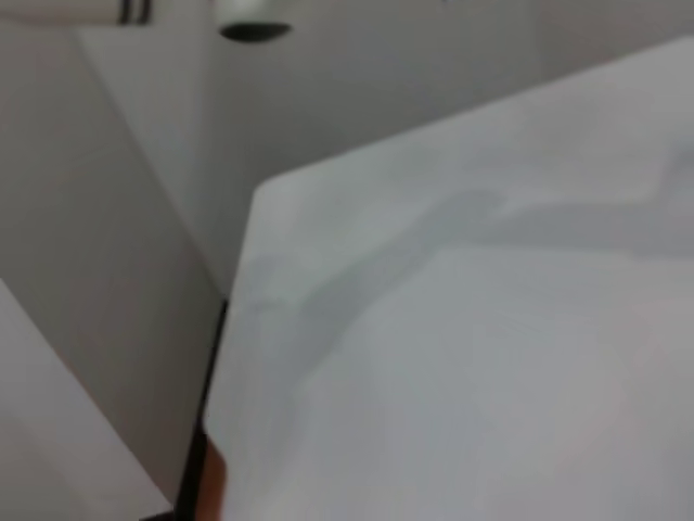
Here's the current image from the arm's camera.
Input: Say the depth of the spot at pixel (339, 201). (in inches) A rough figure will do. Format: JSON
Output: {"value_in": 24}
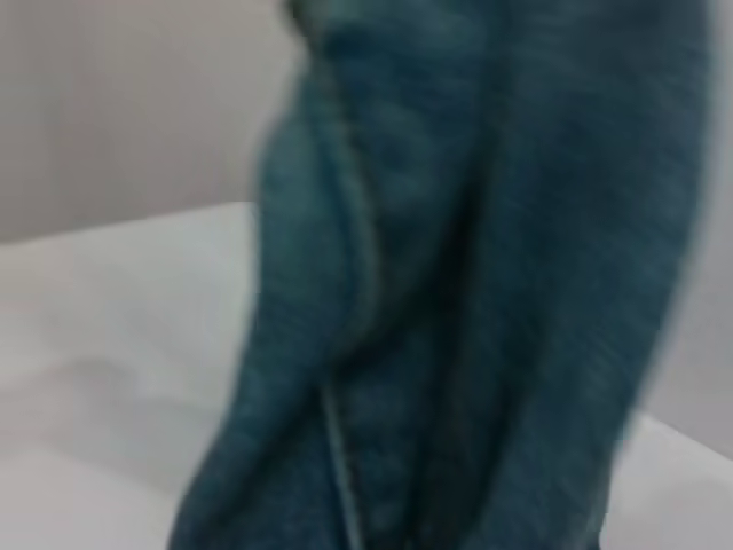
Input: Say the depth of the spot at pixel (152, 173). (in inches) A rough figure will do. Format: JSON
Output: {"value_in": 30}
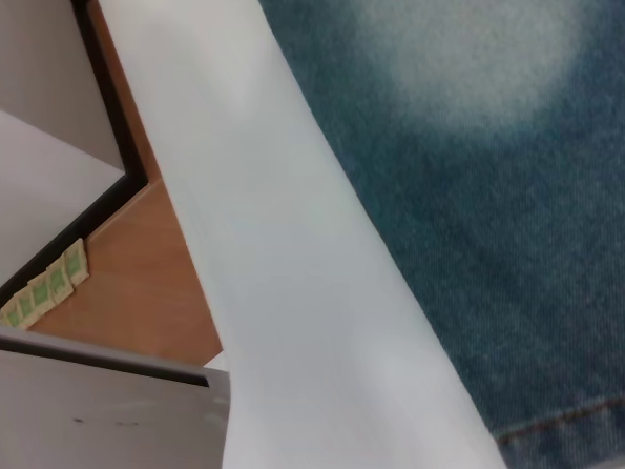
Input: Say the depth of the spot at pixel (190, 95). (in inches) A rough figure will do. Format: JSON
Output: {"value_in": 14}
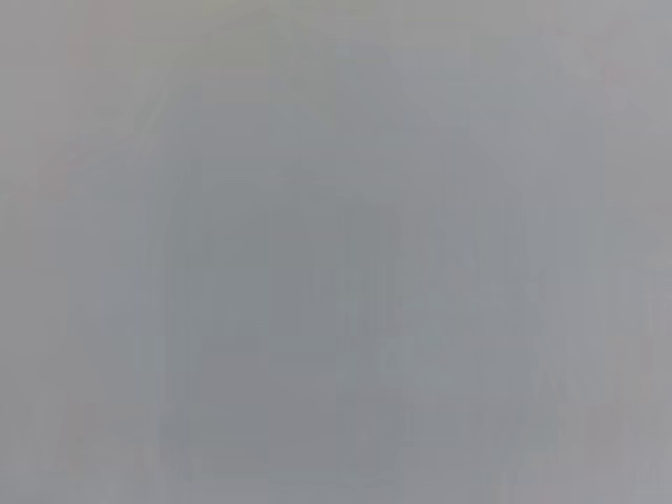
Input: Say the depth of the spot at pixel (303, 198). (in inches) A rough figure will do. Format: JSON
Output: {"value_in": 11}
